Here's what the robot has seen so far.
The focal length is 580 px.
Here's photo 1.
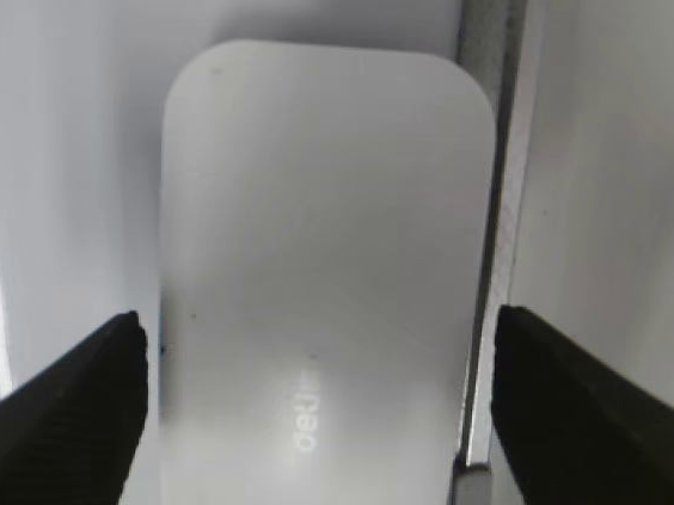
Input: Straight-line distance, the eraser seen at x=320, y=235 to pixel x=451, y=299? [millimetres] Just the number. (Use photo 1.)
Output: 29
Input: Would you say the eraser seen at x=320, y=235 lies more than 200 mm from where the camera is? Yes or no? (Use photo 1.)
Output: no
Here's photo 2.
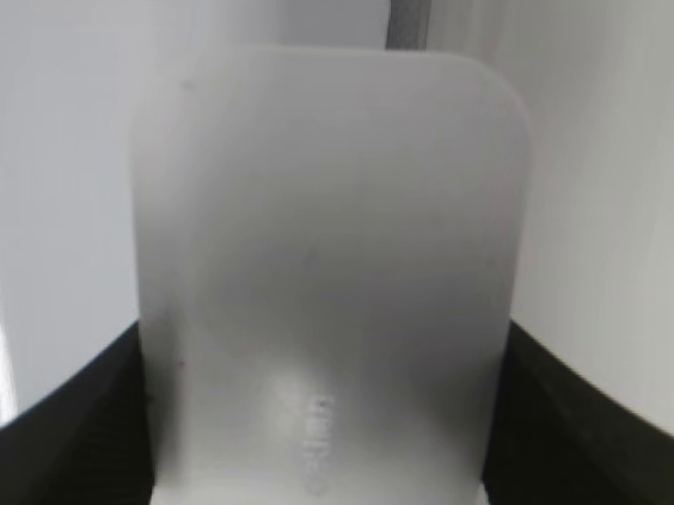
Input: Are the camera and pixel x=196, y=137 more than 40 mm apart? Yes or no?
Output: yes
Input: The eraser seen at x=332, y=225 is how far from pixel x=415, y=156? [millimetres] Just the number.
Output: 17
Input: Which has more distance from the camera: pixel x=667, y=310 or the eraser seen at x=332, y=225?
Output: pixel x=667, y=310
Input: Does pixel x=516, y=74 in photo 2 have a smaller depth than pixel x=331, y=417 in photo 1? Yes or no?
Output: no
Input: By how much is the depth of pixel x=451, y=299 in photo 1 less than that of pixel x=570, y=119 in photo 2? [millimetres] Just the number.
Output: 98
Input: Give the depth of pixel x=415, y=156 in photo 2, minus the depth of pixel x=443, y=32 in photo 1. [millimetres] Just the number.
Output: -34
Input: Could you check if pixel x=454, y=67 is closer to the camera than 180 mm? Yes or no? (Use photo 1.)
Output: yes
